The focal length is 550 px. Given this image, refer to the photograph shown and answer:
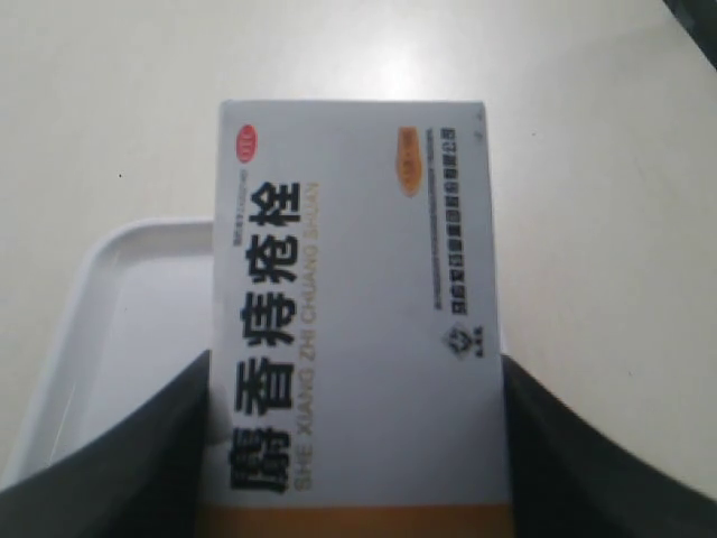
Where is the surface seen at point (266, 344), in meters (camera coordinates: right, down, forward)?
(-0.016, 0.017, 0.096)

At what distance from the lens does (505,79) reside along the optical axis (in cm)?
37.7

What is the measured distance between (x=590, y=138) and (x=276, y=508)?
32.2 centimetres

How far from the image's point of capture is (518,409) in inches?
3.57

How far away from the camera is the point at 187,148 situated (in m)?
0.341

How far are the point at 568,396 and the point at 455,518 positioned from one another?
186 millimetres

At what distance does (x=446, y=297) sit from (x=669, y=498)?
0.044 m

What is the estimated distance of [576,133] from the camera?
33.6 centimetres

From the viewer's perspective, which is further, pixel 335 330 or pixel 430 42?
pixel 430 42

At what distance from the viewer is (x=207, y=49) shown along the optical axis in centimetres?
41.5

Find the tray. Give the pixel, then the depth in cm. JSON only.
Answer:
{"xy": [106, 291], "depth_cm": 26.7}

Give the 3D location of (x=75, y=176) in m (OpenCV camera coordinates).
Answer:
(-0.165, -0.040, 0.328)

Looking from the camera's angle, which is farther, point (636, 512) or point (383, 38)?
point (383, 38)

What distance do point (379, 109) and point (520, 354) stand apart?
0.548 ft

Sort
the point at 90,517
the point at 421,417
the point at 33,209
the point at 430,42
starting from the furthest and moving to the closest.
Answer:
1. the point at 430,42
2. the point at 33,209
3. the point at 421,417
4. the point at 90,517

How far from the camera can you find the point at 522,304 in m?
0.258

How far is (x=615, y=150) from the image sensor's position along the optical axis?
325mm

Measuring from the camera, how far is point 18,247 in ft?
0.961
